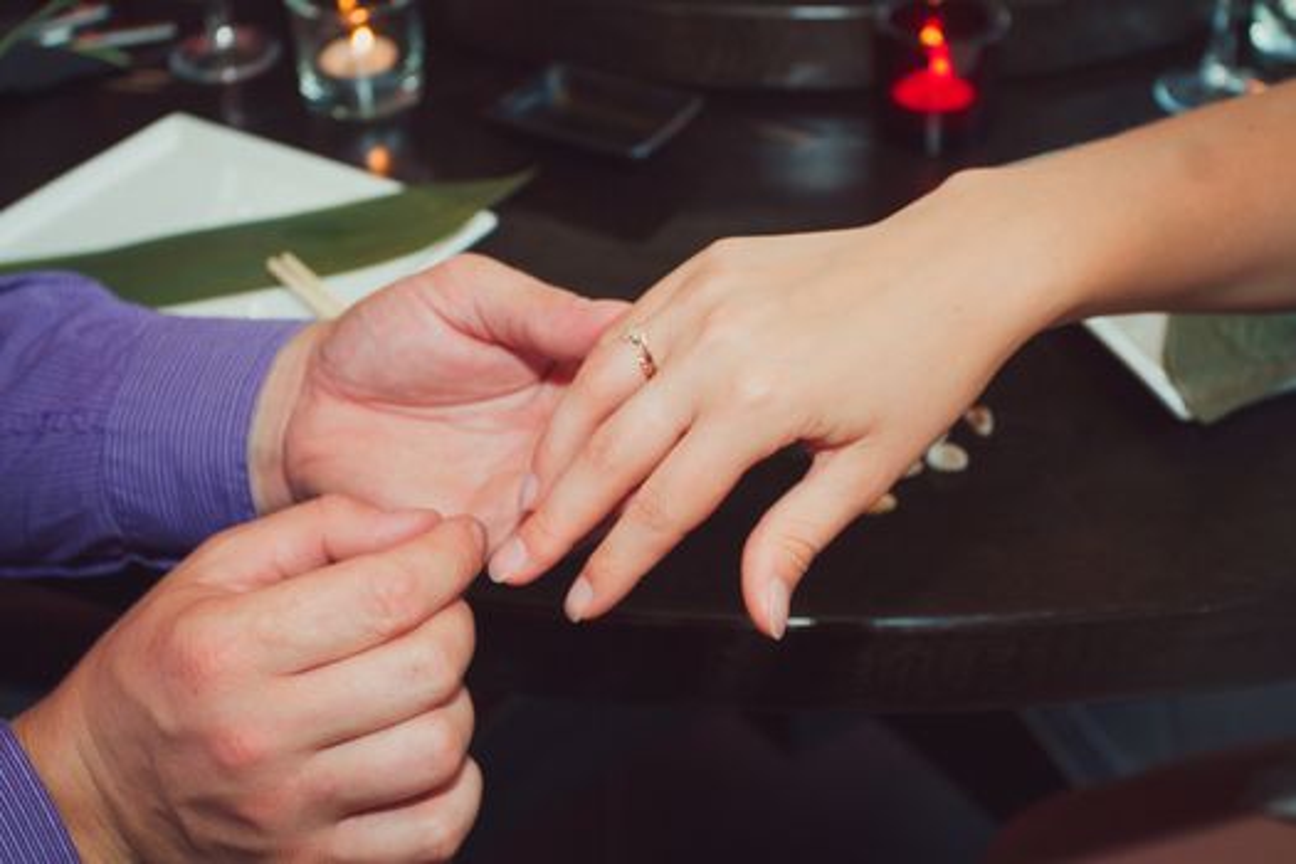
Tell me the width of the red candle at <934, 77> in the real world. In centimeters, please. Approximately 4.5 centimeters
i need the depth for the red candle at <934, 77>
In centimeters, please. Approximately 102.9 centimeters
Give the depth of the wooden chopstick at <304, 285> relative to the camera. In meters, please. Approximately 0.971 meters
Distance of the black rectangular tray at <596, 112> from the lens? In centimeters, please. Approximately 108.4 centimeters
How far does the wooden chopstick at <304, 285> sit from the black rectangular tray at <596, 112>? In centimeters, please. Approximately 19.6 centimeters
